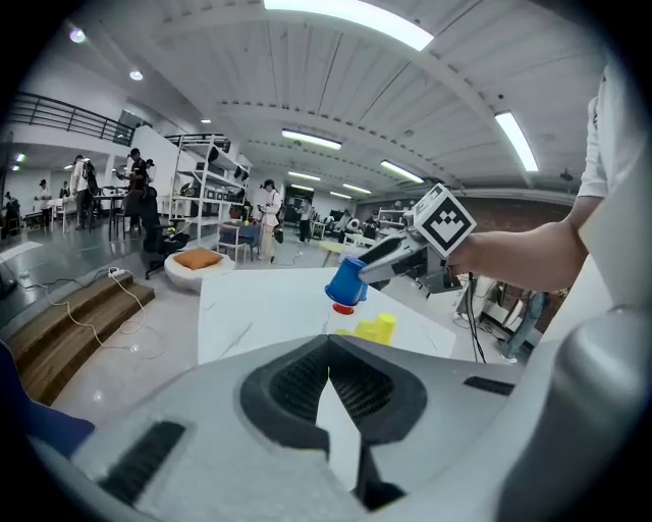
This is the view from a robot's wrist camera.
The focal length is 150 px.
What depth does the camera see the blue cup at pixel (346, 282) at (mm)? About 275 millimetres
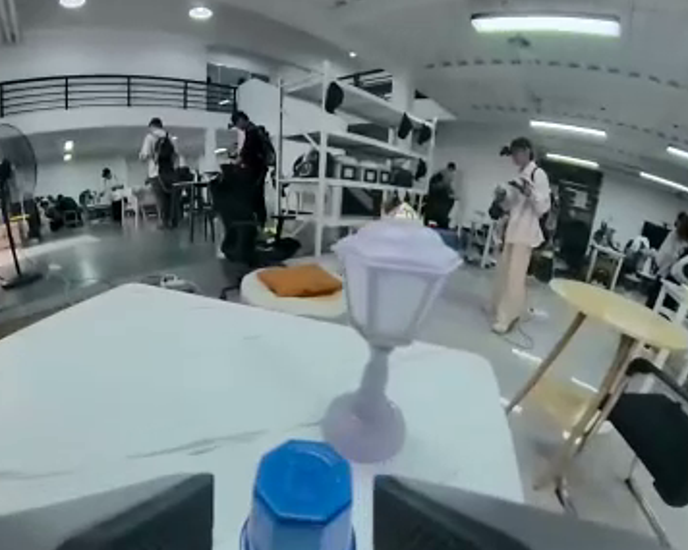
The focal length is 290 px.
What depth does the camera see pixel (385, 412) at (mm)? About 232 millimetres
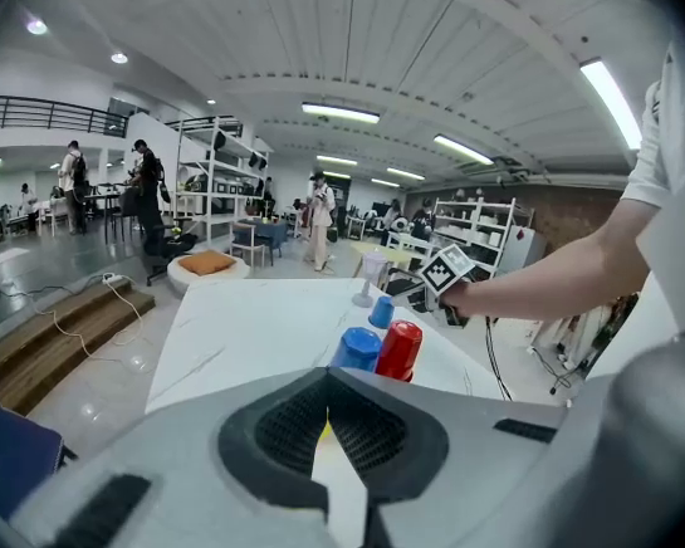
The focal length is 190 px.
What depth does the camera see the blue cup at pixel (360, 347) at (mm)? About 197 millimetres
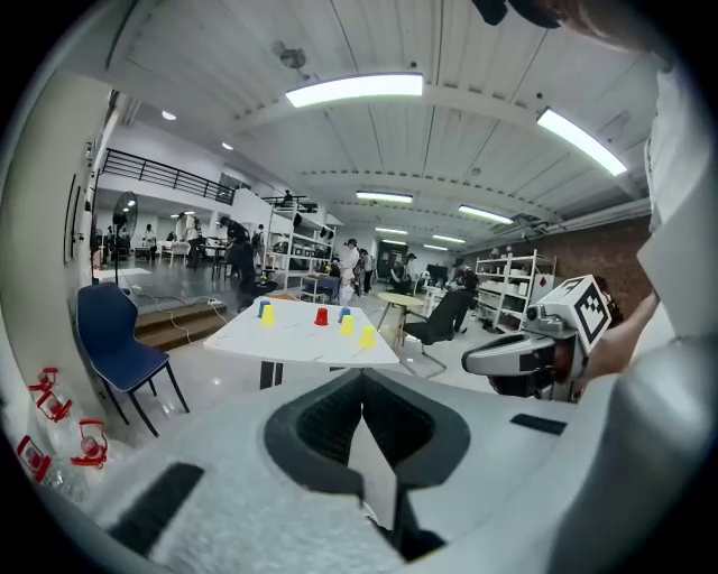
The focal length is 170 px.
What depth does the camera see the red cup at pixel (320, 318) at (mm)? About 813 millimetres
